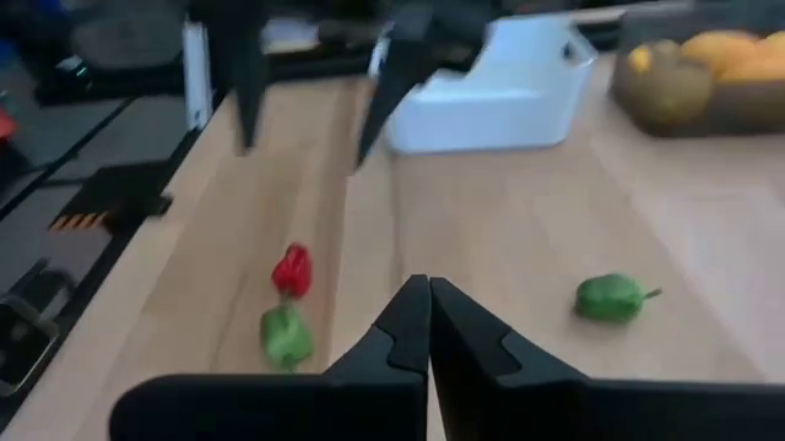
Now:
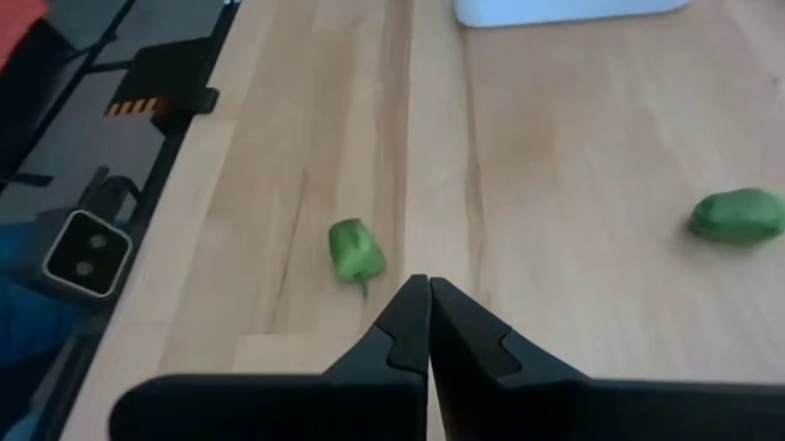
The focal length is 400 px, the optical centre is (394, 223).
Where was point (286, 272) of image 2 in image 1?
[216, 359]
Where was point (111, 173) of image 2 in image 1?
[49, 267]
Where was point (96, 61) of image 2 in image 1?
[51, 177]
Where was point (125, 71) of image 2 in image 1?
[80, 187]
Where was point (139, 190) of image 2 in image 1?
[75, 284]
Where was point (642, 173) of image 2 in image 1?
[536, 265]
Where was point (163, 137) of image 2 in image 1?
[110, 236]
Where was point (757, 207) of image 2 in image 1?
[618, 286]
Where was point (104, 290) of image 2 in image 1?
[18, 380]
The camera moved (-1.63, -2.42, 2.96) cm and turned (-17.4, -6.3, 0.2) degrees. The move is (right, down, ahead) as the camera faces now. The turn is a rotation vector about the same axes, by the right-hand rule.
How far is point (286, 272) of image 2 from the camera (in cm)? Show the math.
Same point in image 1: (216, 359)
Lens distortion: small
Without the rotation = (216, 359) rotated by (17.4, 6.3, -0.2) degrees = (275, 230)
Parallax in y = 230 - 272 = -42 px
Pixels from centre = 230 - 223 = 7 px
Depth = (focal length * move down - pixels from centre * move ahead) / parallax = (400 * (-2.42) - 7 * 2.96) / (-42) = (-968 - 20.72) / (-42) = -988.72 / (-42) = 23.5 cm
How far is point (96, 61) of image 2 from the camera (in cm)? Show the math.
Same point in image 1: (51, 177)
Lens distortion: small
Without the rotation = (51, 177) rotated by (17.4, 6.3, -0.2) degrees = (97, 56)
Parallax in y = 56 - 61 = -5 px, too small to triangulate
Estimated depth: about 211.0 cm
